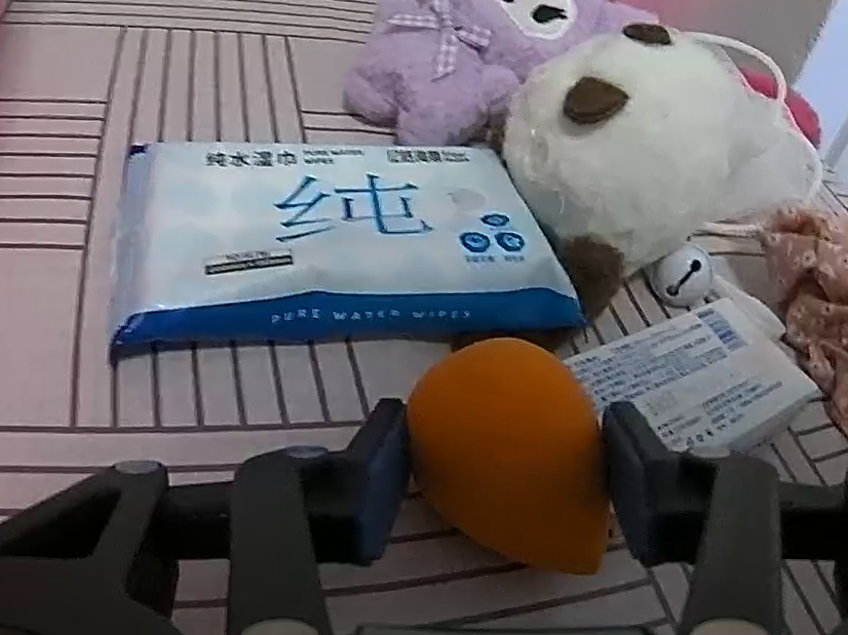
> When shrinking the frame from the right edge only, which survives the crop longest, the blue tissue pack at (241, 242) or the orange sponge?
the blue tissue pack
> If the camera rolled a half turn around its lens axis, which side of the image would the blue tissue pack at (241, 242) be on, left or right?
right
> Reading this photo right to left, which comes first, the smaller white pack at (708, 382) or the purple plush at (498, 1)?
the smaller white pack
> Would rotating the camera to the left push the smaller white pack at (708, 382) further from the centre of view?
yes
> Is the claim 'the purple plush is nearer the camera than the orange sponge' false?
yes
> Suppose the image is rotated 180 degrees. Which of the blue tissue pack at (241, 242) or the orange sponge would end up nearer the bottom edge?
the blue tissue pack
